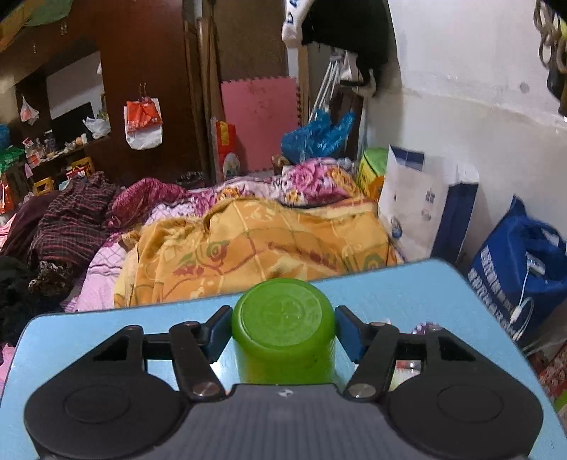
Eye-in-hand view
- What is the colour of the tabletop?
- Light blue
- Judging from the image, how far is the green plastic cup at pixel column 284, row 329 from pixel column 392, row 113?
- 1173 millimeters
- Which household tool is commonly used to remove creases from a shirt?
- A clothes iron
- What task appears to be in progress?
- Grasping a green rounded object
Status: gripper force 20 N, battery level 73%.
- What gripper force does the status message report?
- The reported gripper force is 20 N.
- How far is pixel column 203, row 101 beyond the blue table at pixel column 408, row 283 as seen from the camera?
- 1733 millimeters
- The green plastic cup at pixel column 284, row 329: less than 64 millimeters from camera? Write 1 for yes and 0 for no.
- 0
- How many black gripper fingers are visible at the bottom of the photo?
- Two black gripper fingers are visible.
